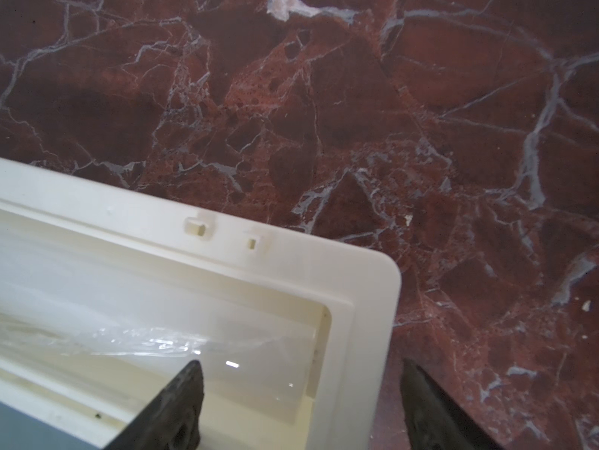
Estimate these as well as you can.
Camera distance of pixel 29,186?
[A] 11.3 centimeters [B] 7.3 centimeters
A
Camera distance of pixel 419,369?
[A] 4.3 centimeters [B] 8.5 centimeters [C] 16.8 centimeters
B
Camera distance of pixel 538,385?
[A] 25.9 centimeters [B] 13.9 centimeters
B
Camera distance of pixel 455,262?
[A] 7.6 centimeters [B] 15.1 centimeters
B
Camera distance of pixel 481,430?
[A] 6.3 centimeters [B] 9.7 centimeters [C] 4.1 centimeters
A
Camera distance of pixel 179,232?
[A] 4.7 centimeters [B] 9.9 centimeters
B
